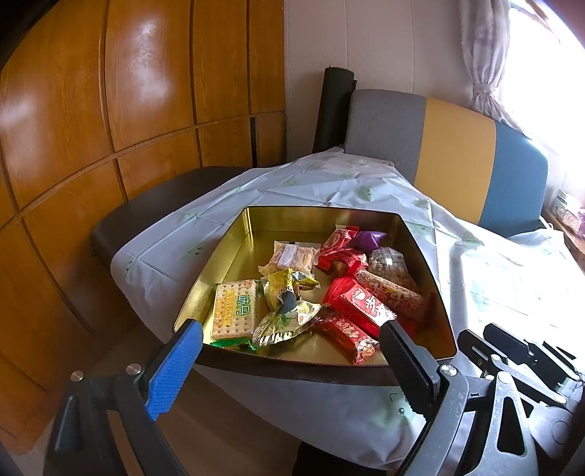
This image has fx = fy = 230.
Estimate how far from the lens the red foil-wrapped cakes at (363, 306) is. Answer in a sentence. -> That's 22.7cm.
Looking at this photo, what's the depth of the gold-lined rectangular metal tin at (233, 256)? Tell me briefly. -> Depth: 35.1cm.
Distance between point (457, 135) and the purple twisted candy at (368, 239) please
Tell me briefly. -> About 90.0cm, straight-line.
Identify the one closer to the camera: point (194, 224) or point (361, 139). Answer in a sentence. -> Point (194, 224) is nearer the lens.
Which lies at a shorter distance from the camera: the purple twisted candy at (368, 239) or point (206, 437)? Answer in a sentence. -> Pretty sure it's the purple twisted candy at (368, 239).
